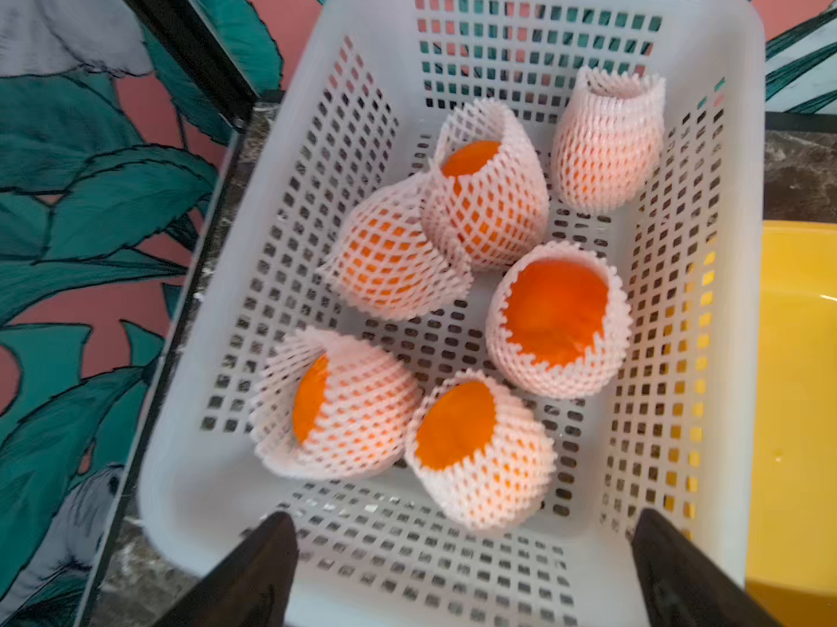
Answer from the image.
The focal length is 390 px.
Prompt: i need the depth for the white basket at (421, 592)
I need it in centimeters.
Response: Along the camera's viewing axis, the white basket at (421, 592) is 17.3cm out.

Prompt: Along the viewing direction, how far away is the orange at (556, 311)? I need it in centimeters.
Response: The camera is separated from the orange at (556, 311) by 19.7cm.

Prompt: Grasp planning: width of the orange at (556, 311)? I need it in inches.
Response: The width of the orange at (556, 311) is 2.0in.

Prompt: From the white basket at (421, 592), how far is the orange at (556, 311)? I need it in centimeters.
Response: Between the white basket at (421, 592) and the orange at (556, 311), the distance is 13.7cm.

